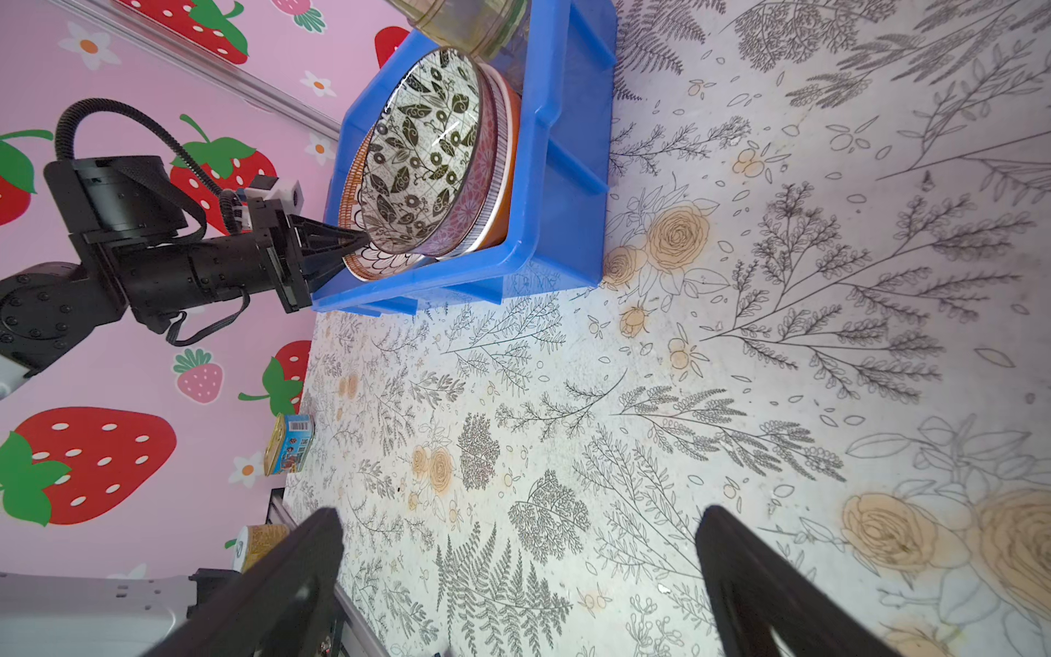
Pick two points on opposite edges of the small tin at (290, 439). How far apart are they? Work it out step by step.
Actual size ≈ 10.2 cm
Edges: (280, 474), (298, 414)
Size in pixels = √((298 - 280)² + (474 - 414)²) = 63 px
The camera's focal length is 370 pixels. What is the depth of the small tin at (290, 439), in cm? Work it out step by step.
Distance = focal length · actual size / size in pixels = 370 · 10.2 / 63 = 59.9 cm
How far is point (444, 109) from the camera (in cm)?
25.7
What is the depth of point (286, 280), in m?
0.38
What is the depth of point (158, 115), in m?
0.64
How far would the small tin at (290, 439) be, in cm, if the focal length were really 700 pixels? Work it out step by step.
Distance = focal length · actual size / size in pixels = 700 · 10.2 / 63 = 113.3 cm
